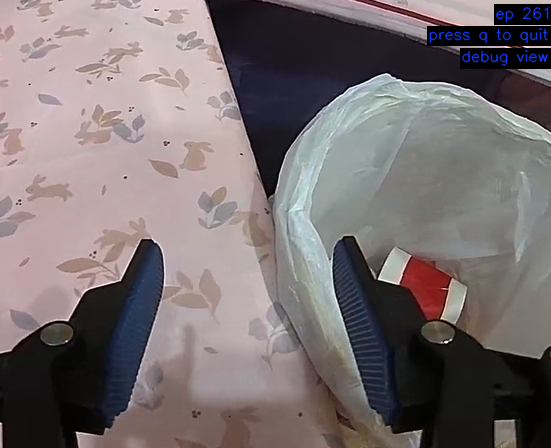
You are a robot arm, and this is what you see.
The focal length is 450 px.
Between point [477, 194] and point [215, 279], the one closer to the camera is point [215, 279].
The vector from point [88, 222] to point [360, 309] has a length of 17.9cm.
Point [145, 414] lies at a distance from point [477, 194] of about 31.1cm.
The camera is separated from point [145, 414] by 18.7cm.
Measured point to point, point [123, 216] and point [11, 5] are 25.6cm apart.
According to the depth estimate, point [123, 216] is 23.6cm from the camera.
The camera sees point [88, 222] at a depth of 23.1cm.
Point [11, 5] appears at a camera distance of 31.7cm.
